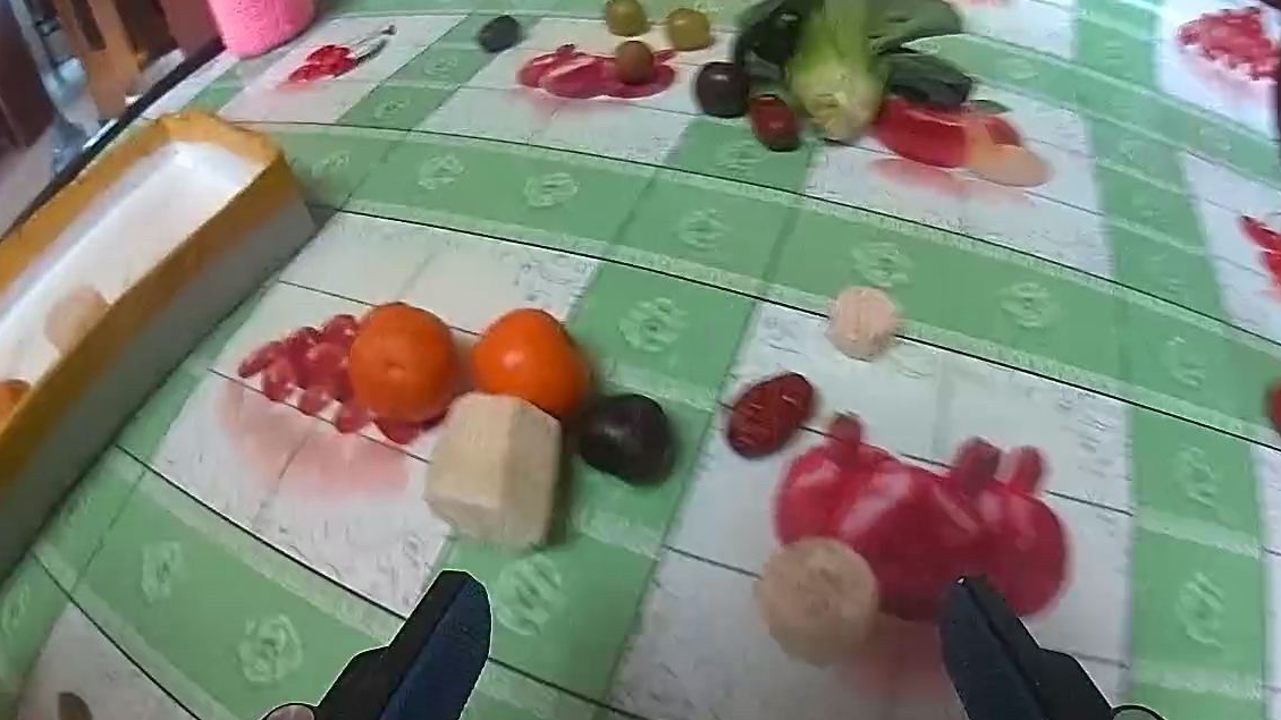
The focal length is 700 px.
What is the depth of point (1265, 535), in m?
0.178
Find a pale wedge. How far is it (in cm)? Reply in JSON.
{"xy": [497, 472], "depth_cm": 16.4}
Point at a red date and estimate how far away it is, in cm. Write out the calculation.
Position in the image: (769, 412)
Opposite edges: (731, 450), (804, 377)
Span in pixels = sqrt((804 - 731)^2 + (450 - 377)^2) = 103 px
True span ≈ 2.9 cm
Distance from the camera = focal length * true span / span in pixels = 700 * 2.9 / 103 = 19.7 cm
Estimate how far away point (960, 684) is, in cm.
10.1
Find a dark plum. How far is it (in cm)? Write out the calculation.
Position in the image: (628, 438)
Opposite edges: (611, 476), (645, 396)
Span in pixels = sqrt((645 - 611)^2 + (476 - 396)^2) = 87 px
True span ≈ 2.4 cm
Distance from the camera = focal length * true span / span in pixels = 700 * 2.4 / 87 = 19.3 cm
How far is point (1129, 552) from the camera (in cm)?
17.9
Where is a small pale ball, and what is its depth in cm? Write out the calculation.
Position in the image: (864, 321)
Opposite edges: (837, 296), (890, 349)
Span in pixels = sqrt((890 - 837)^2 + (349 - 296)^2) = 75 px
True span ≈ 2.4 cm
Distance from the camera = focal length * true span / span in pixels = 700 * 2.4 / 75 = 22.4 cm
